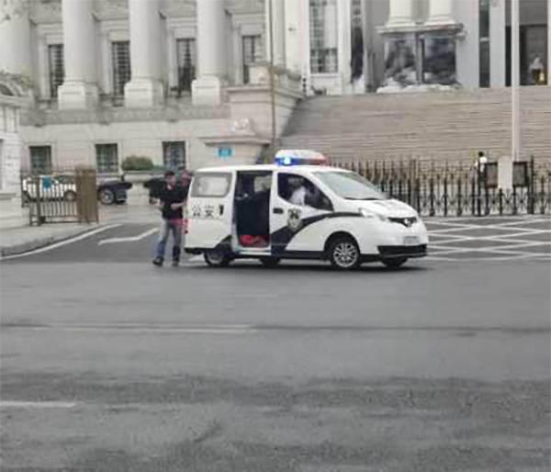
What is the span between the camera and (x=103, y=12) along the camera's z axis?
201ft

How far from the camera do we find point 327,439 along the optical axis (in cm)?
577

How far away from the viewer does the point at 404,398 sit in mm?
6684

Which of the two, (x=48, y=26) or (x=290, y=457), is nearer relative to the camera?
(x=290, y=457)

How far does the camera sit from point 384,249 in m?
15.4

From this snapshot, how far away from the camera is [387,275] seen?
48.8ft

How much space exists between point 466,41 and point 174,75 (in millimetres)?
18770

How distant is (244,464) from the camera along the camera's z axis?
534cm

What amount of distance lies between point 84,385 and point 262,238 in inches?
365

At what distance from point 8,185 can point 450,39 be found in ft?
99.1

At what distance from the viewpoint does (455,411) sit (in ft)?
20.8

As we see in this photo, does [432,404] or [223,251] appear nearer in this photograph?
[432,404]

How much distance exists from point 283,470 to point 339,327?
4584 millimetres

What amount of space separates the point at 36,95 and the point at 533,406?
5684cm

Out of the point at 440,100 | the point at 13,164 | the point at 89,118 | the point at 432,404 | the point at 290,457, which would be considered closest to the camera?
the point at 290,457

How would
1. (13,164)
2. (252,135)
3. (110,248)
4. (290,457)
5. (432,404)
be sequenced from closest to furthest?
(290,457)
(432,404)
(110,248)
(13,164)
(252,135)

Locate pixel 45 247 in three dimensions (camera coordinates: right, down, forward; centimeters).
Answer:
(-520, 26, 2181)

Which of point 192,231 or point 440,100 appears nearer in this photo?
point 192,231

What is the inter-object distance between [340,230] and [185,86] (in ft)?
150

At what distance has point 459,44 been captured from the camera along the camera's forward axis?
5178 cm

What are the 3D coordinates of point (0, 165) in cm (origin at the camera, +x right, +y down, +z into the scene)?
(-741, -189, 2597)

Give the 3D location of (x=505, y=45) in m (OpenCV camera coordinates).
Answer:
(13.24, -10.97, 55.50)

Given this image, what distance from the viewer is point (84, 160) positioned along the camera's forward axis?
5456 centimetres
